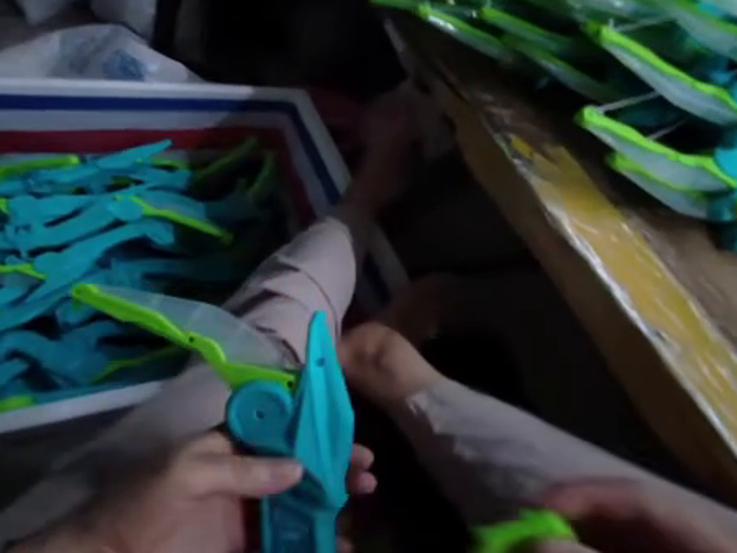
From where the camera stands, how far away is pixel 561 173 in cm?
53.4

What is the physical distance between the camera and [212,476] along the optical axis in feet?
0.905

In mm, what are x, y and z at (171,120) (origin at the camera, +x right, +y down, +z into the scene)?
(-352, -365, 821)

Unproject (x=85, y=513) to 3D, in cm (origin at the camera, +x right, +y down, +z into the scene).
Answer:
(-13.8, 14.7, 27.3)

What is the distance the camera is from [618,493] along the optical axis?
243 mm

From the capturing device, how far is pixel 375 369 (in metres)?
0.569

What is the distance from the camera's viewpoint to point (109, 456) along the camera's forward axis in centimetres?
37.6

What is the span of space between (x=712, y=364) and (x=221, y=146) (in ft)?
2.765

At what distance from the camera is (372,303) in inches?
30.15

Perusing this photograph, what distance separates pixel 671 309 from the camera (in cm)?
48.0

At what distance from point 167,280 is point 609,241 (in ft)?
2.224

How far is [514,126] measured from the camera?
54.9cm

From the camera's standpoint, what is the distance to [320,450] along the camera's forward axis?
1.022ft

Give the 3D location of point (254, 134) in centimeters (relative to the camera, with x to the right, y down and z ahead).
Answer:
(-23.8, -39.1, 98.5)

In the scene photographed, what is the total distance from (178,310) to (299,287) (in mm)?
221

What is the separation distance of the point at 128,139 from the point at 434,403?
736 millimetres
